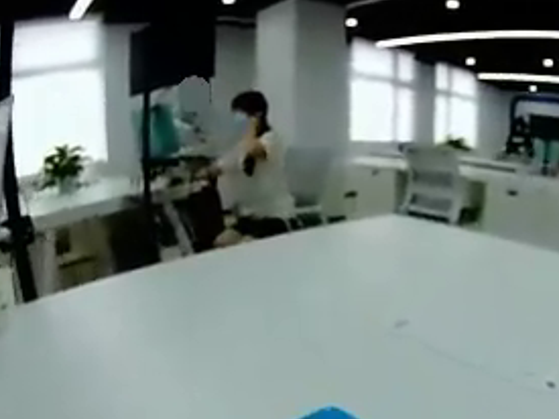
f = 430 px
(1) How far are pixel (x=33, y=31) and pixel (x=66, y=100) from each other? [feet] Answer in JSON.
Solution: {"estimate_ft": 2.8}
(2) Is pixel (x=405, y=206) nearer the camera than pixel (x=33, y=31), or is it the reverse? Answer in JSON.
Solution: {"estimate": "pixel (x=405, y=206)"}
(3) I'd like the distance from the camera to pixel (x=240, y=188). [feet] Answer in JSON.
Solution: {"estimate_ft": 7.5}
